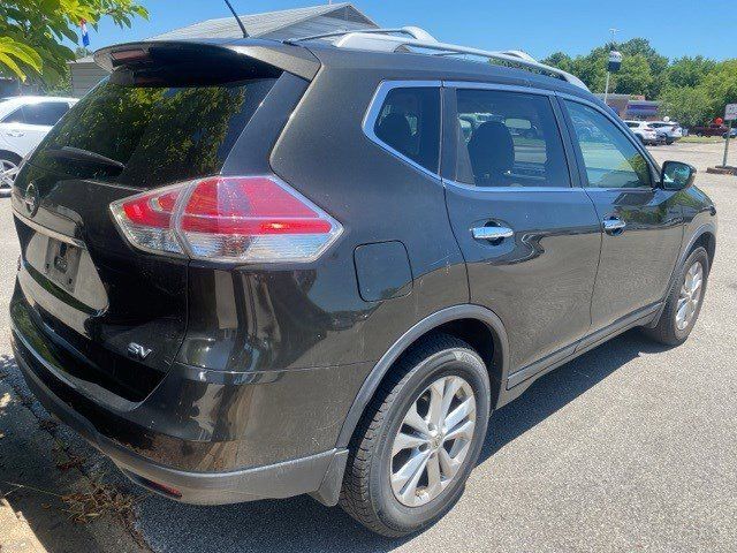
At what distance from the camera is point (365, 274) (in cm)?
206

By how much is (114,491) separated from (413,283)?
1645 millimetres

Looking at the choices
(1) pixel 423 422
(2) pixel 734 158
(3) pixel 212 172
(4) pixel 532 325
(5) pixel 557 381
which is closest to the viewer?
(3) pixel 212 172

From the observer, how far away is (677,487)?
2.99 m

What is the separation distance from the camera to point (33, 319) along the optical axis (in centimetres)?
258

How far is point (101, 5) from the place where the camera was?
300 centimetres

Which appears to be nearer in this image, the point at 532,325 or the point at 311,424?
the point at 311,424

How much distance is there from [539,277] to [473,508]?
107 cm

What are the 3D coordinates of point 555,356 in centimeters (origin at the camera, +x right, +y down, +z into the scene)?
(96, 41, 325)

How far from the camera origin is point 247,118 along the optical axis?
1.97 meters

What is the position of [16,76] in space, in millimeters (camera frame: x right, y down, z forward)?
(-1323, -751, 2393)

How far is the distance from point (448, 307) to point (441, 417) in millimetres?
473

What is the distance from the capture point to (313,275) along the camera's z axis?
6.35 feet

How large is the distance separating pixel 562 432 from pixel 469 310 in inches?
53.8

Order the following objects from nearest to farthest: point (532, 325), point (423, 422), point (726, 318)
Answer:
point (423, 422), point (532, 325), point (726, 318)

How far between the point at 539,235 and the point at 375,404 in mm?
1151

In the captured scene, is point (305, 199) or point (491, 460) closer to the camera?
point (305, 199)

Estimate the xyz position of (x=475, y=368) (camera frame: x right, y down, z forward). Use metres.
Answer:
(0.44, 0.38, 2.62)

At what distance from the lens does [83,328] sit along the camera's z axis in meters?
2.22

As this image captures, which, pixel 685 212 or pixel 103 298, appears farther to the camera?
pixel 685 212

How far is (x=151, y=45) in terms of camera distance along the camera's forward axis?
227 centimetres

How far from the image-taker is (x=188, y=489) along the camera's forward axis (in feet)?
6.34

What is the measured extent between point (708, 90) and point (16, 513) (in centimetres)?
8260
